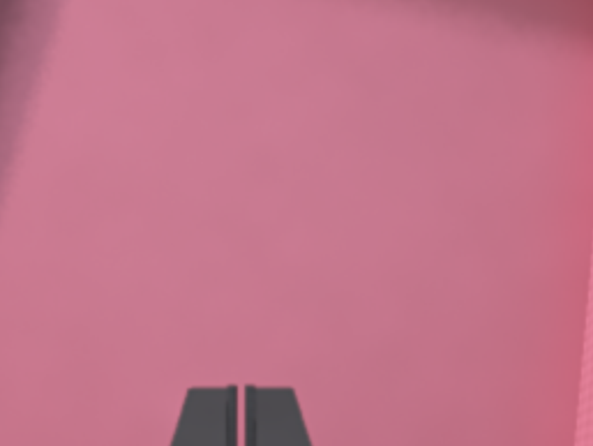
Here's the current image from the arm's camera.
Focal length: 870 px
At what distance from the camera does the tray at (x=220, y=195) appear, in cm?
In camera coordinates, the tray at (x=220, y=195) has a depth of 22.8 cm.
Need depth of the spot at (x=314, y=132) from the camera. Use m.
The spot at (x=314, y=132) sits 0.239 m from the camera.
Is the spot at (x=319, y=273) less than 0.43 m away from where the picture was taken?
Yes
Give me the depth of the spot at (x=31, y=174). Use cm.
From the lens, the spot at (x=31, y=174) is about 22.0 cm away.
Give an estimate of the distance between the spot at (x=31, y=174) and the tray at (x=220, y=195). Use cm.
Measured point to point, the spot at (x=31, y=174) and the tray at (x=220, y=195) are 4.9 cm apart.
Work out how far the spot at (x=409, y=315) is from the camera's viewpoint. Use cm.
In this image, the depth of the spot at (x=409, y=315) is roughly 22.6 cm.
